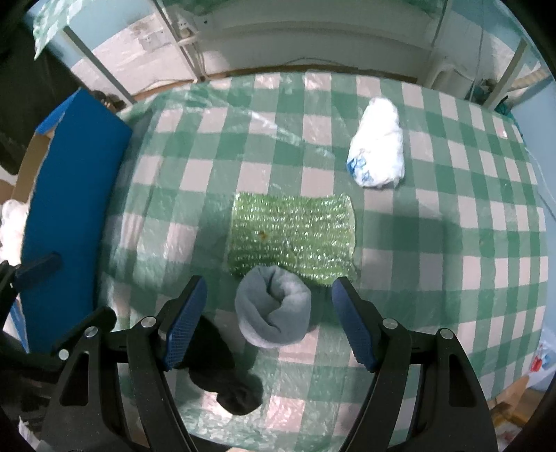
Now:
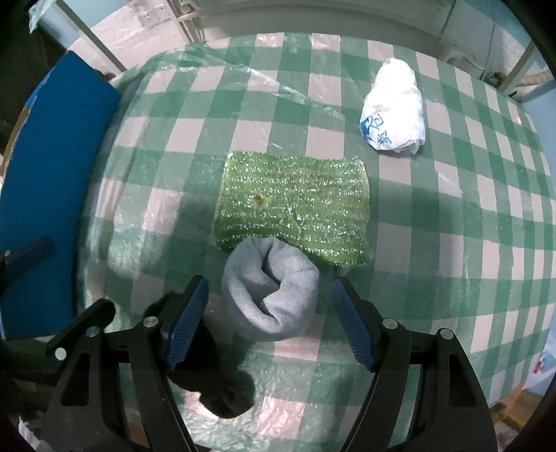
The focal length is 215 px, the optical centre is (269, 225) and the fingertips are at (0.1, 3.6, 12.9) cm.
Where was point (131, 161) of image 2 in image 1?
[149, 197]
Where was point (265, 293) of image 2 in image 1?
[270, 310]
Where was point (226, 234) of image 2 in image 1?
[237, 263]
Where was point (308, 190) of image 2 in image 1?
[302, 225]
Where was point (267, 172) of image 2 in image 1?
[269, 211]
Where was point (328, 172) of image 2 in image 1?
[319, 209]
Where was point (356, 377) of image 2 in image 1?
[349, 378]
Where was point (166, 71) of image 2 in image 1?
[174, 111]
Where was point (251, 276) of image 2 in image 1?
[258, 297]
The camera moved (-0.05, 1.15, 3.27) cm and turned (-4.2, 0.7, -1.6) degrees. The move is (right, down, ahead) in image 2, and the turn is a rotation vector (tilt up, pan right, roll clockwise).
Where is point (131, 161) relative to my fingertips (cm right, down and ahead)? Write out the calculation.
Match in image 1: (149, 197)
Lens distortion: too large to triangulate
Estimated depth ≈ 15.7 cm
Right of the camera ≈ -12.2 cm
Down from the camera ≈ -5.7 cm
Offset = (right, down, depth) - fingertips = (-12.2, -5.7, 15.7) - (0.1, 3.6, 12.9) = (-12.3, -9.3, 2.8) cm
Between the fingers? no
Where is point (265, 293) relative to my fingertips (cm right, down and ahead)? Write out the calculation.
Match in image 1: (270, 310)
Lens distortion: small
Corrected for the turn = (270, 310) rotated by (4.2, -0.7, 1.6) degrees = (265, 292)
Shift in y = 292 - 293 = -1 px, too small to triangulate
Estimated depth ≈ 10.7 cm
Right of the camera = (x - centre x) · depth / focal length = (265 - 269) · 10.7 / 215 = -0.2 cm
Down from the camera = (y - centre y) · depth / focal length = (293 - 225) · 10.7 / 215 = 3.4 cm
Offset = (right, down, depth) - fingertips = (-0.2, 3.4, 10.7) - (0.1, 3.6, 12.9) = (-0.3, -0.2, -2.2) cm
Between the fingers? yes
